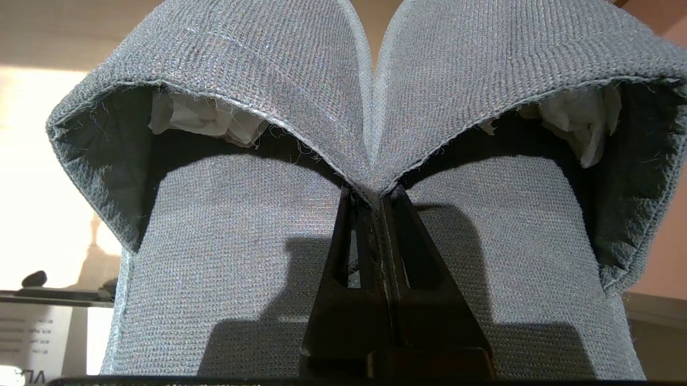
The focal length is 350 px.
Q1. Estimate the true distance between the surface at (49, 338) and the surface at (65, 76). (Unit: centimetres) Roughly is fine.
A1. From the surface at (49, 338) to the surface at (65, 76) it is 53 cm.

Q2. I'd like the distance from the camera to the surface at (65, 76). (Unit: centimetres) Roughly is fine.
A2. Relative to the camera, the surface at (65, 76) sits at a depth of 65 cm.

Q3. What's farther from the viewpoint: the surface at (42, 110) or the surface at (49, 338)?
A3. Between the surface at (49, 338) and the surface at (42, 110), the one that lies farther from the camera is the surface at (42, 110).

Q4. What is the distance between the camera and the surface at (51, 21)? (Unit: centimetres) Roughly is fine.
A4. From where the picture was taken, the surface at (51, 21) is about 66 cm away.

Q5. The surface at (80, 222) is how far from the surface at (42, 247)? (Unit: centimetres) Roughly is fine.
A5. The straight-line distance between the surface at (42, 247) and the surface at (80, 222) is 8 cm.

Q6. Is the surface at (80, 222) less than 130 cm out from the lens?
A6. yes

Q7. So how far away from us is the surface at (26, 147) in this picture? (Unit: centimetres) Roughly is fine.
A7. The surface at (26, 147) sits 63 cm from the camera.

